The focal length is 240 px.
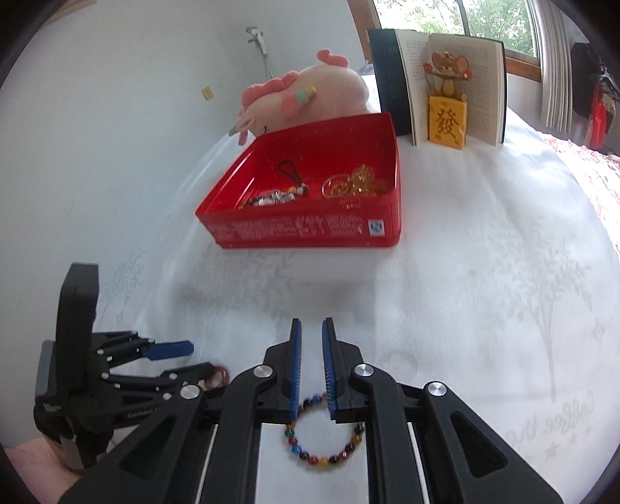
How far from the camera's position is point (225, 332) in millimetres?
239

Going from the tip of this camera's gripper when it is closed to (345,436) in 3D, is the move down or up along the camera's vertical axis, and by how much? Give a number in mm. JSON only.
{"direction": "down", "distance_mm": 94}

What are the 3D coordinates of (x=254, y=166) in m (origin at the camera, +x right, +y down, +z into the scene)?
(-0.102, -0.181, 0.406)

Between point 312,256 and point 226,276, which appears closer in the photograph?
point 312,256

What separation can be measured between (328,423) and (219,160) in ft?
2.155

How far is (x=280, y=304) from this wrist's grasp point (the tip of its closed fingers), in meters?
0.115

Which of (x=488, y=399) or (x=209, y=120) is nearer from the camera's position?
(x=488, y=399)

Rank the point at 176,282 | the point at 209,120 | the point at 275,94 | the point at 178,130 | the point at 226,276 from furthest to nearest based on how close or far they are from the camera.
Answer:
the point at 209,120 → the point at 178,130 → the point at 275,94 → the point at 176,282 → the point at 226,276

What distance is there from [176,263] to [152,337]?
0.131m

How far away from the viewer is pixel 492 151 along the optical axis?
0.943 ft

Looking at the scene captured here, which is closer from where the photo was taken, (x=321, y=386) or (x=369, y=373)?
(x=369, y=373)

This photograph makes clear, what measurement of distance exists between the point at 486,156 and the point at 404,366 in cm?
36.0

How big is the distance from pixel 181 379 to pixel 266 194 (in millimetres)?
306

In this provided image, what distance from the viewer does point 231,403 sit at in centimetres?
6.0

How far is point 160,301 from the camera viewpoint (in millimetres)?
307

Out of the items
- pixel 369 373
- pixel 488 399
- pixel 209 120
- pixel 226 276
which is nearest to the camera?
pixel 369 373

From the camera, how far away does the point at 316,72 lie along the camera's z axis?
0.371m

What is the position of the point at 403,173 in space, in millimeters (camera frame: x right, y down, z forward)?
(136, -132, 308)

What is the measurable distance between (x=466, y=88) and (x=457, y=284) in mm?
362

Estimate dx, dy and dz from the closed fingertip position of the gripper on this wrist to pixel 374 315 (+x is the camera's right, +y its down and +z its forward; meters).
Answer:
(0.056, 0.008, 0.072)

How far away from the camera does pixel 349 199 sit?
0.670 feet

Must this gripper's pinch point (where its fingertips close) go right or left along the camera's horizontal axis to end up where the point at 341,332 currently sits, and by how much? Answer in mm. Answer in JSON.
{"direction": "right", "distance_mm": 26}

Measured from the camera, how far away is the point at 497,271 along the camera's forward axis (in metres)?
0.178

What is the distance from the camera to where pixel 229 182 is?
34.5 centimetres

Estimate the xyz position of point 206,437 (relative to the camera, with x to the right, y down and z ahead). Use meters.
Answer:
(-0.033, 0.055, 0.056)

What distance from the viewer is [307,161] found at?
0.414 metres

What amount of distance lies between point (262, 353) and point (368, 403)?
0.543 feet
